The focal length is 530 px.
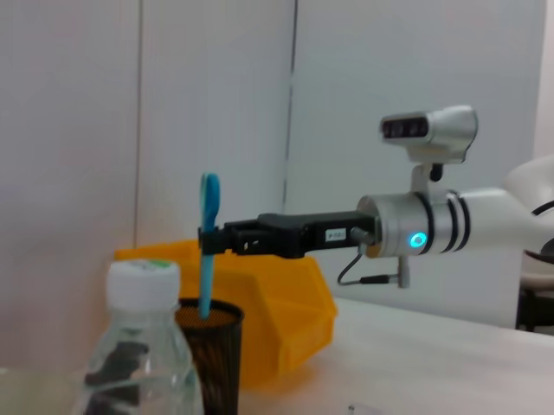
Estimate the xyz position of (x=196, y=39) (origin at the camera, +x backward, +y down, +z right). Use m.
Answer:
(-0.699, -0.225, -0.097)

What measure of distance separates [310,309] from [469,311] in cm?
36.8

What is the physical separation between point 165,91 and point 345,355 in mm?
393

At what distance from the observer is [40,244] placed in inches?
19.81

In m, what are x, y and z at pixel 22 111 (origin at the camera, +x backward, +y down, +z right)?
(-0.474, -0.087, -0.221)

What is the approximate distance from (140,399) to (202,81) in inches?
22.00

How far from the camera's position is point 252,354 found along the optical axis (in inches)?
20.29

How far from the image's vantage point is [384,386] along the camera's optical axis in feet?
1.846

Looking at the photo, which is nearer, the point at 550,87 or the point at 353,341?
the point at 353,341

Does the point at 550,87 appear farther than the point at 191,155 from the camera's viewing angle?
Yes

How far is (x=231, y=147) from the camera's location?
802 millimetres

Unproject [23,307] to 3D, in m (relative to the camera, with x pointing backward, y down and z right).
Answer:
(-0.493, 0.091, -0.228)

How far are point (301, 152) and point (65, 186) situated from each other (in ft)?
1.695

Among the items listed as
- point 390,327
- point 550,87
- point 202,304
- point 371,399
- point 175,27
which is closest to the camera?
point 202,304

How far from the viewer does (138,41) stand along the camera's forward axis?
60.2 centimetres

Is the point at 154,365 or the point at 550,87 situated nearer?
the point at 154,365

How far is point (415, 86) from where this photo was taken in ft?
2.862

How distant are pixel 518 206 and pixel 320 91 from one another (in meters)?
0.481

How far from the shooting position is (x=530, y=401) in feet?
1.783

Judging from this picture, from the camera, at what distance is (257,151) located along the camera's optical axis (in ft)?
2.878

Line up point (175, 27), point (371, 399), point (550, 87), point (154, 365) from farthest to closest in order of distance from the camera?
point (550, 87) → point (175, 27) → point (371, 399) → point (154, 365)

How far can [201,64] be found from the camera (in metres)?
0.712

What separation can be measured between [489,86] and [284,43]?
0.347 meters
